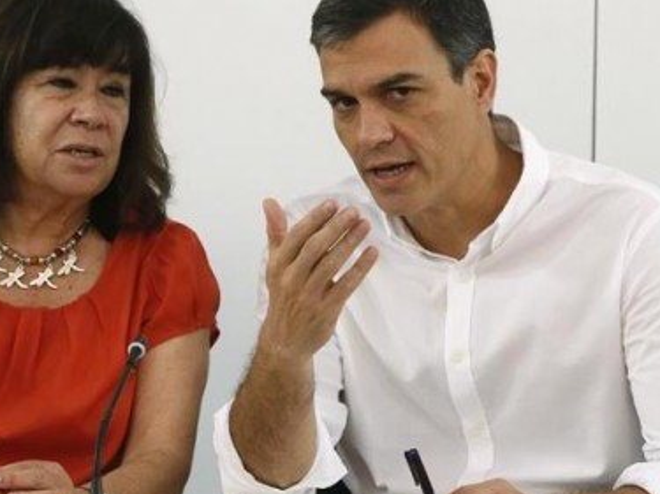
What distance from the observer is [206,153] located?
5.40 m

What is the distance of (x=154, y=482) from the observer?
15.0ft

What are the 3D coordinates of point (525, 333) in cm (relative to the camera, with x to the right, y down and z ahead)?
(24, 10, 437)

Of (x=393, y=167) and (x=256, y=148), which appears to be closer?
(x=393, y=167)

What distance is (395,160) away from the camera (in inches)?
168

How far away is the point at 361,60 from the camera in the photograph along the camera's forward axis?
4.27 meters

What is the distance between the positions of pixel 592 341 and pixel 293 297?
589 millimetres

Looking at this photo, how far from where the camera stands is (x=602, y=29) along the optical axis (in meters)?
5.28

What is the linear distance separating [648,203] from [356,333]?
42 centimetres

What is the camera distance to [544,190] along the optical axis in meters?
4.45

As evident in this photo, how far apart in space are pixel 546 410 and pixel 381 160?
0.38m

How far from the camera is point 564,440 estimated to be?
4.36 metres

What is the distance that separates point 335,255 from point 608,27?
63.2 inches

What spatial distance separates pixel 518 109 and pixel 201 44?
485 mm

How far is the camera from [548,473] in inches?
171

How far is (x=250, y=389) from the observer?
13.5 feet

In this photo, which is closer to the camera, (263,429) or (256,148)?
(263,429)

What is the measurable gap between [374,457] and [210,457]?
1035mm

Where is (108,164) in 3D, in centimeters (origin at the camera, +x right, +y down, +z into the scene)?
(-30, -11, 489)

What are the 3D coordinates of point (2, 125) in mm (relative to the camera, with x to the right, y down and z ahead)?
(-451, -167, 4954)

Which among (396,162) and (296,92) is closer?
(396,162)
